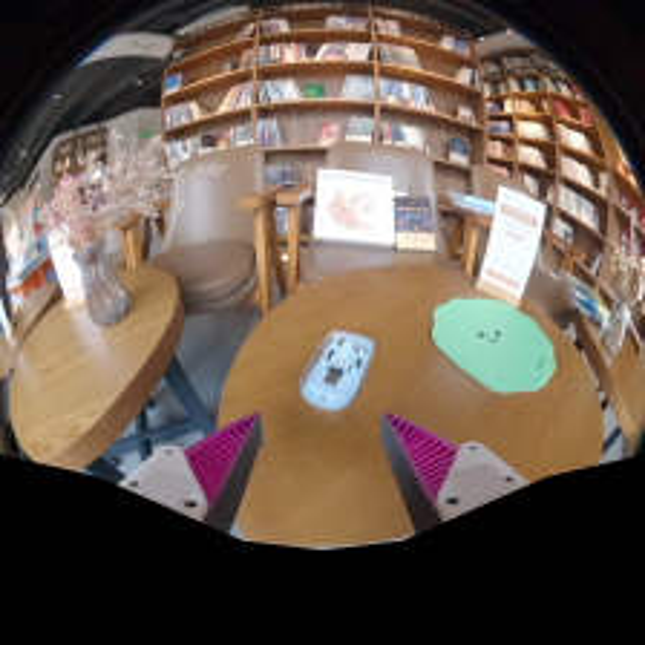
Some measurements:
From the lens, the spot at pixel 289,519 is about 0.15m away.
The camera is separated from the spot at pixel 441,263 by 0.77m.
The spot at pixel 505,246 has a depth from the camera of 0.37m.
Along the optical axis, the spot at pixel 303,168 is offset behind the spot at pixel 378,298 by 1.40m.
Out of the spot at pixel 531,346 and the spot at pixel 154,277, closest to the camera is the spot at pixel 531,346.
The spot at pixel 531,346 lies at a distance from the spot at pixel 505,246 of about 0.20m.
